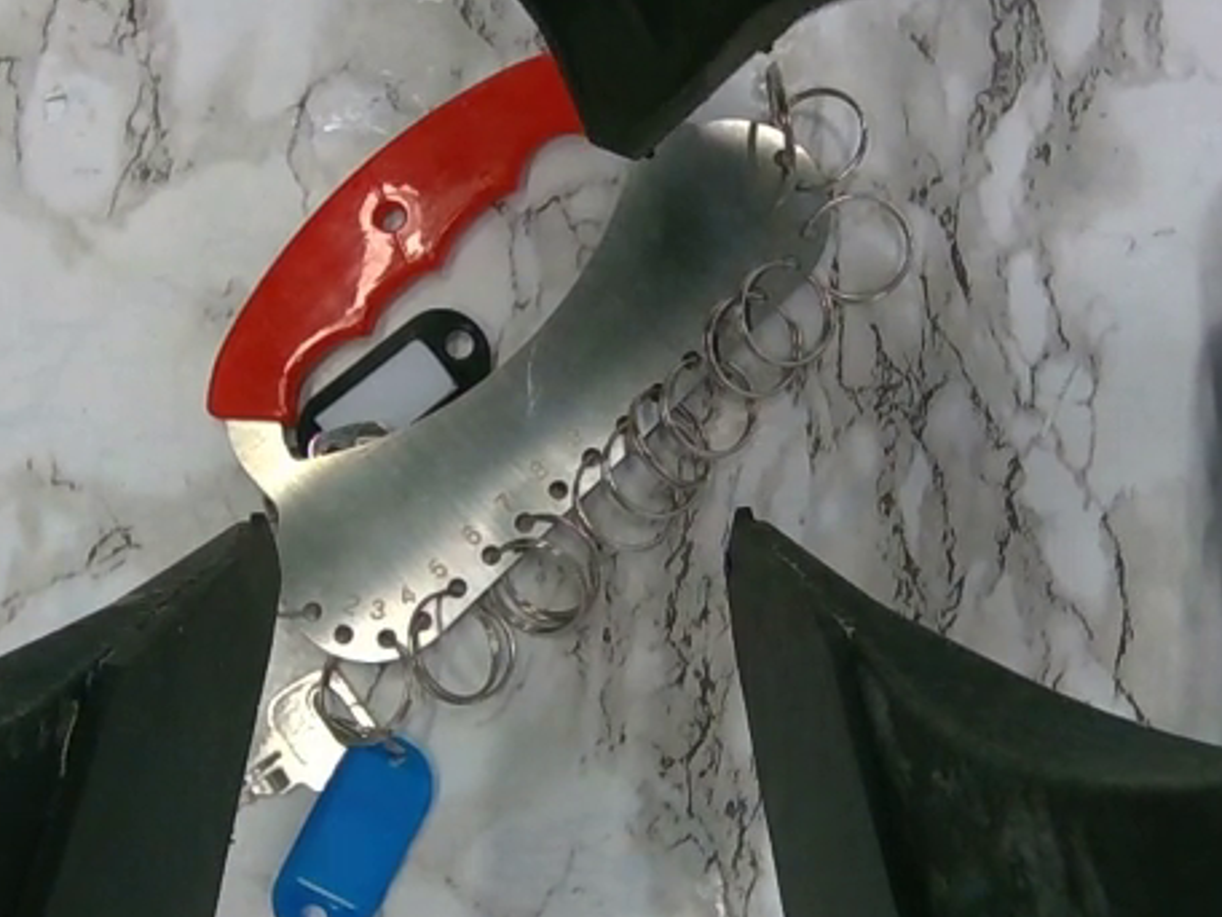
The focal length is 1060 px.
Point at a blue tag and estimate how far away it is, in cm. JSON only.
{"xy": [365, 819], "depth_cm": 22.5}
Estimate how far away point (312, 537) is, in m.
0.234
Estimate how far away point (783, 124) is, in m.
0.238
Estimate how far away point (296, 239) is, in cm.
23.9
